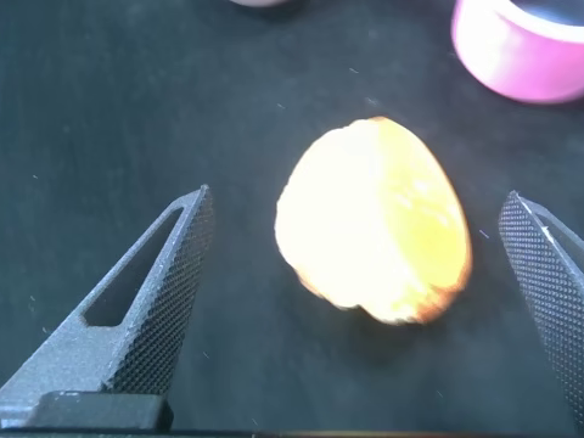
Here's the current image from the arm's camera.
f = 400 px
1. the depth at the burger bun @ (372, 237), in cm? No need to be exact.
The depth is 13 cm.
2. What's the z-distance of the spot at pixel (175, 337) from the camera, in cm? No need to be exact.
Looks like 10 cm.
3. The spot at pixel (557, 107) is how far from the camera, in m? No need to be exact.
Estimated at 0.18 m.
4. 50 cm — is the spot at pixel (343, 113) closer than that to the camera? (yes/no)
yes
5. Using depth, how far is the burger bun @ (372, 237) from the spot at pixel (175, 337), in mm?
Straight line: 66 mm.
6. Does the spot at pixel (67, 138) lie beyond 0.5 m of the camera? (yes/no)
no
